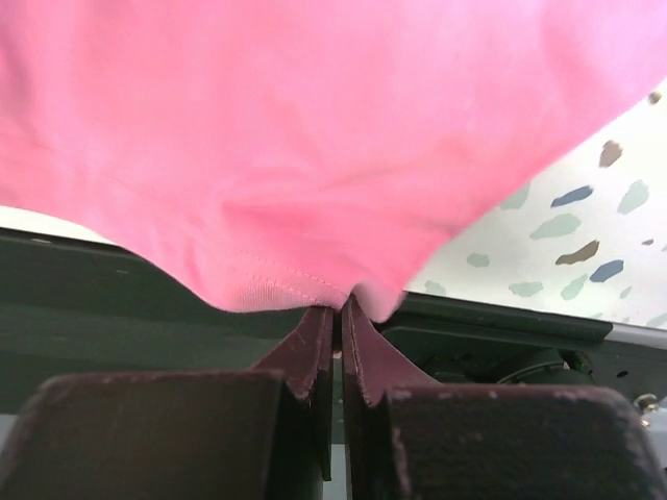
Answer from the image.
How much distance separates the camera from point 297,78? No need to be exact. 5 inches
Tell me if point 192,16 is beyond 6.6 inches from the camera. No
Let me know the depth of point 421,355. No need to be exact. 8 inches
Which is nearer to the camera, would you say: point 572,128 or point 538,463? Point 538,463
From the camera, how far is point 419,211? No need to be exact. 6 inches
What's the distance from my viewpoint to point 257,191? No need to be exact. 5 inches
